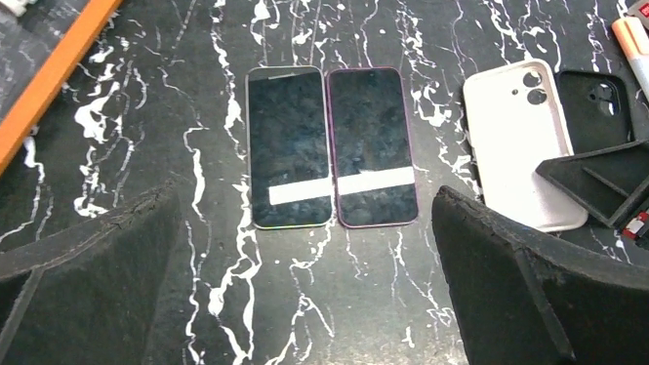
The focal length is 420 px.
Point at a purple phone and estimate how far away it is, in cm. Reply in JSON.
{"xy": [375, 184], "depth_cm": 37.6}
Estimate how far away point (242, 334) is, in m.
0.335
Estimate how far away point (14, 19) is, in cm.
37.8
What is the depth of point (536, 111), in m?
0.406
